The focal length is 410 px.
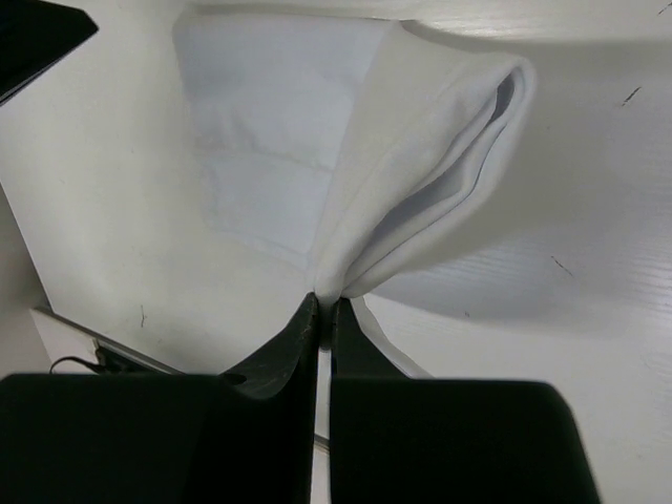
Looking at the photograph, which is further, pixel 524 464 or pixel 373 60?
pixel 373 60

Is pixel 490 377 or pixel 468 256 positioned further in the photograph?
pixel 490 377

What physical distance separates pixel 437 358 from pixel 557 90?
202 mm

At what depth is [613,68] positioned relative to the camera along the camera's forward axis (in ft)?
0.64

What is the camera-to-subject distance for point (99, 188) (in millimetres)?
468

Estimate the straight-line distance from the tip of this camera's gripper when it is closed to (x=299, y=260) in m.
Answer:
0.20

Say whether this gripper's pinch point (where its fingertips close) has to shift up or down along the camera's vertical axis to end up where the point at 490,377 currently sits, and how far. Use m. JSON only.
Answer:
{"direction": "down", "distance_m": 0.075}

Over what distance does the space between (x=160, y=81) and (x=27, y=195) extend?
14.29 inches

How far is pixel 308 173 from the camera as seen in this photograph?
307 millimetres

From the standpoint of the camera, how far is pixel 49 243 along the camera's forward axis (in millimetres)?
592

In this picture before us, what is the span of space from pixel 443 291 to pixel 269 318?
18.5 centimetres

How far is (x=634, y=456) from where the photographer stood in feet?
0.88

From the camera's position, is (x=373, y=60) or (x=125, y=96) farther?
(x=125, y=96)

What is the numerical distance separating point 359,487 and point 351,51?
0.858 feet

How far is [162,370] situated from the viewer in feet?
1.82

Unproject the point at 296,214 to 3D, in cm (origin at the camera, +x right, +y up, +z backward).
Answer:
(-3.9, 2.7, -33.1)

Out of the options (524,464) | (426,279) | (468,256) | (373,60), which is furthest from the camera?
(426,279)

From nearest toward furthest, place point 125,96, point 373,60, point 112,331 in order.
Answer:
point 373,60 → point 125,96 → point 112,331

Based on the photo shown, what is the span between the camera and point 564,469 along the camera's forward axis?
0.097ft

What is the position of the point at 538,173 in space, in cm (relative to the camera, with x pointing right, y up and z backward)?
(10.9, 4.2, -23.1)

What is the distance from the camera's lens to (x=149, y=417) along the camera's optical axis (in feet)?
0.10

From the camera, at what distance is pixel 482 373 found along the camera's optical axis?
0.30m

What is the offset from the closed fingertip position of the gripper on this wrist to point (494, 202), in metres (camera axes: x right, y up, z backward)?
(0.096, 0.048, -0.101)

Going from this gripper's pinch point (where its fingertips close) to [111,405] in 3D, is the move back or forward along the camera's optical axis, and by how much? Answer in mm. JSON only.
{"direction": "back", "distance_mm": 117}

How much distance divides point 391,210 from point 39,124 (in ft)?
1.67

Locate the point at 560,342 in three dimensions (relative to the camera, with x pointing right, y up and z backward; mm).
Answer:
(138, -60, -263)

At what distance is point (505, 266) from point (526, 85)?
108 mm
